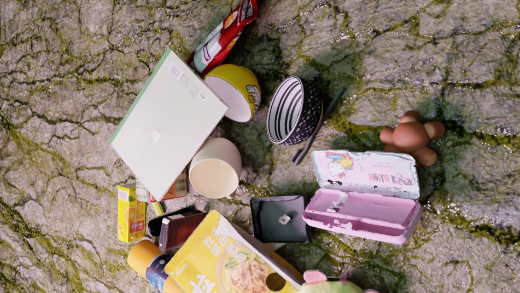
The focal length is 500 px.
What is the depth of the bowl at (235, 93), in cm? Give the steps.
Endpoints: (217, 66), (249, 120)
True span: about 12.0 cm
Apparent span = sqrt((249 - 217)^2 + (120 - 66)^2) = 63 px
Depth = focal length * true span / apparent span = 500 * 12.0 / 63 = 95.2 cm
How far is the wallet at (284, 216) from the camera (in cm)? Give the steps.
Endpoints: (253, 228), (310, 228)
True span: about 10.6 cm
Apparent span = 310 - 253 = 57 px
Depth = focal length * true span / apparent span = 500 * 10.6 / 57 = 93.0 cm
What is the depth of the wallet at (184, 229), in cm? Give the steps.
Endpoints: (196, 210), (162, 252)
True span: about 11.3 cm
Apparent span = sqrt((196 - 162)^2 + (252 - 210)^2) = 54 px
Depth = focal length * true span / apparent span = 500 * 11.3 / 54 = 104.6 cm
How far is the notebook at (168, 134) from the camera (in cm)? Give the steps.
Endpoints: (198, 77), (130, 170)
True span: about 22.7 cm
Apparent span = sqrt((198 - 130)^2 + (170 - 77)^2) = 115 px
Depth = focal length * true span / apparent span = 500 * 22.7 / 115 = 98.7 cm
